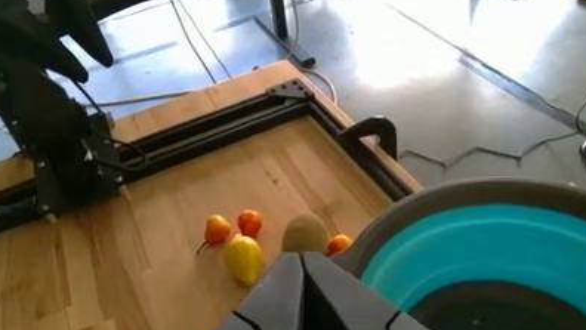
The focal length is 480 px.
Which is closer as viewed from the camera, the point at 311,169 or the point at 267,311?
the point at 267,311

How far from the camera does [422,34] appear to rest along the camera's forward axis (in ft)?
8.99

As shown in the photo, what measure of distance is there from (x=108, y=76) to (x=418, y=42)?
1.79 meters

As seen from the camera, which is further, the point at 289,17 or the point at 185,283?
the point at 289,17

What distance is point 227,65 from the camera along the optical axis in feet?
9.01

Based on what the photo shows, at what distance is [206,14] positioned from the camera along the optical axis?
10.952 feet

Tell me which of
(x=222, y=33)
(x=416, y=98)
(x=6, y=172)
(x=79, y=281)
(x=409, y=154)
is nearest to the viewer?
(x=79, y=281)

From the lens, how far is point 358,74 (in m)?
2.51

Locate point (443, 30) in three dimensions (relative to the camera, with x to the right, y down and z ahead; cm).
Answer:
(82.9, -74.6, 275.2)

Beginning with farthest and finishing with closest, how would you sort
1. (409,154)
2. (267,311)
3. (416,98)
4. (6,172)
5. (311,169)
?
1. (416,98)
2. (409,154)
3. (6,172)
4. (311,169)
5. (267,311)

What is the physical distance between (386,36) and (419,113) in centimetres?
77.0

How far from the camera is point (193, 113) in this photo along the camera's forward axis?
2.678 feet

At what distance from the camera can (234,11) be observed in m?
3.30

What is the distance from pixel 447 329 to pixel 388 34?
8.677 feet

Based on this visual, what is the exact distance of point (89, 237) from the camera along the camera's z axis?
620 mm

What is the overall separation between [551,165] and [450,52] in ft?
3.06

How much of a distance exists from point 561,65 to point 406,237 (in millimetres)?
2419

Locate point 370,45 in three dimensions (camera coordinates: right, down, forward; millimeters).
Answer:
(425, -663, 2724)

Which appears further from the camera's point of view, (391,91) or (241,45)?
(241,45)

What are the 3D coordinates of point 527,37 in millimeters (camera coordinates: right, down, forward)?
(1209, -656, 2583)

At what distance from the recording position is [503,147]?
1964 millimetres

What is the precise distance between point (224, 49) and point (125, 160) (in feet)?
7.53

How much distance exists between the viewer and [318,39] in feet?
9.37
